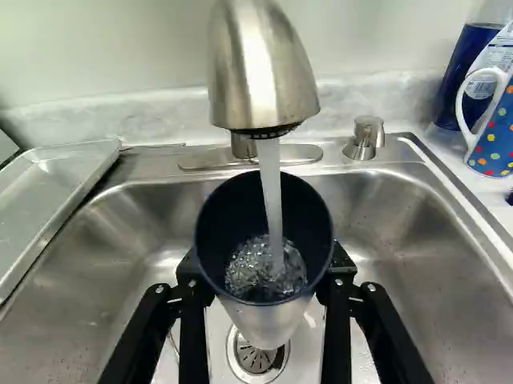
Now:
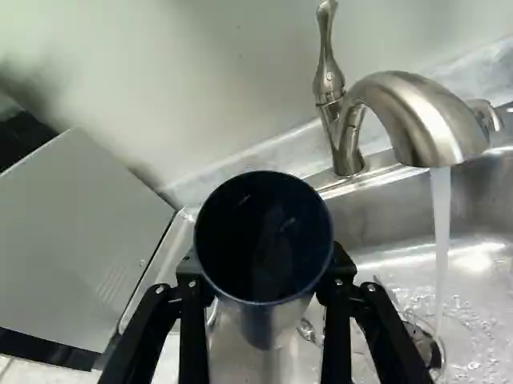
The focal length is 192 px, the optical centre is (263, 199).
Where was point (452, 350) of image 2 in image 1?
[295, 349]
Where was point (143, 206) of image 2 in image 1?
out of view
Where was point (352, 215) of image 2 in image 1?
hidden
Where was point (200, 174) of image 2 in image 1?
[65, 106]
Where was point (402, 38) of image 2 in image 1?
[330, 26]
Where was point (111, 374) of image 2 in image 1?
on the gripper
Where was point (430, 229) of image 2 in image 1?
hidden
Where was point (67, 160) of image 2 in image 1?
out of view
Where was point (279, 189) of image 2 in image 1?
moved
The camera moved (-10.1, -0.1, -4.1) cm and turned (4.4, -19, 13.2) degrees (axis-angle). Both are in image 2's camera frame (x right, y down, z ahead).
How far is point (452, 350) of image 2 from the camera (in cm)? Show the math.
Match in image 1: (295, 349)
Lens distortion: too large to triangulate
Depth ≈ 30.8 cm
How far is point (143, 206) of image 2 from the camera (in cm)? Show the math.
Match in image 1: out of view, so can't triangulate
Depth ≈ 48.0 cm
